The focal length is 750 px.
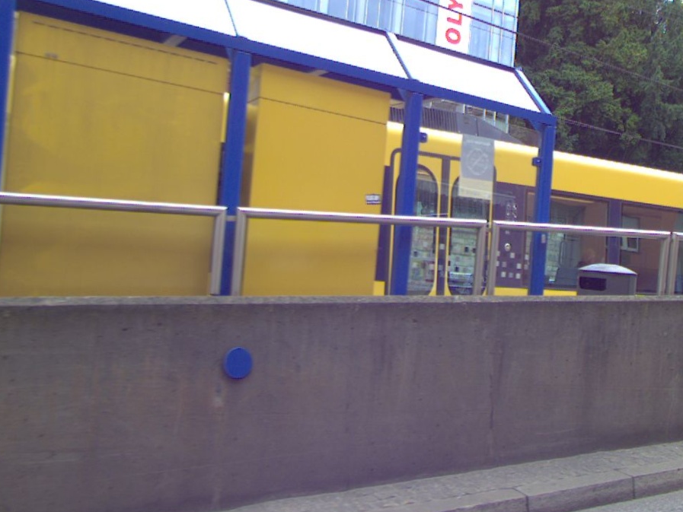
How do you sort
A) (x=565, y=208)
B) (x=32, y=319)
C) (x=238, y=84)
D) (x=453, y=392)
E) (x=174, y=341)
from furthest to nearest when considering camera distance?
1. (x=565, y=208)
2. (x=453, y=392)
3. (x=238, y=84)
4. (x=174, y=341)
5. (x=32, y=319)

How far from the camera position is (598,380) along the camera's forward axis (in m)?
5.40

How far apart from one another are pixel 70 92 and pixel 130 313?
116 centimetres

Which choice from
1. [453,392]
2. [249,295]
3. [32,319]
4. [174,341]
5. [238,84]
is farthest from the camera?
[453,392]

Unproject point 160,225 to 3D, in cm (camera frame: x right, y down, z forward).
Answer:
(-101, -16, 424)

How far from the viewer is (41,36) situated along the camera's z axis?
12.9ft

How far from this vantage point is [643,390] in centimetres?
564

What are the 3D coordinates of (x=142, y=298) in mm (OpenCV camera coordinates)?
(-1022, 213, 3922)

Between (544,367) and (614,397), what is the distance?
725mm

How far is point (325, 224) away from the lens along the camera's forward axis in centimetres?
476

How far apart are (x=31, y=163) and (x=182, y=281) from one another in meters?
0.98

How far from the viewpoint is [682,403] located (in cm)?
584

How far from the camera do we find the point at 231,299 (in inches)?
160

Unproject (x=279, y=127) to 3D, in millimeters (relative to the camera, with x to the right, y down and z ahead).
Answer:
(-369, -743, 4561)

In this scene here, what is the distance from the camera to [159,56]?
166 inches

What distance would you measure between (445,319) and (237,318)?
1360 mm

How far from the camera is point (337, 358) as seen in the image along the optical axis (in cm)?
437

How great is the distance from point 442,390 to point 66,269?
7.55ft

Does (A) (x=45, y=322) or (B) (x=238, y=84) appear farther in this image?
(B) (x=238, y=84)

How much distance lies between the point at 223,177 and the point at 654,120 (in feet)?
100

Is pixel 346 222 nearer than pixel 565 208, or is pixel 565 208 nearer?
pixel 346 222

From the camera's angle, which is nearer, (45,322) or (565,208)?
(45,322)

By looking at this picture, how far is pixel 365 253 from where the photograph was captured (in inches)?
193
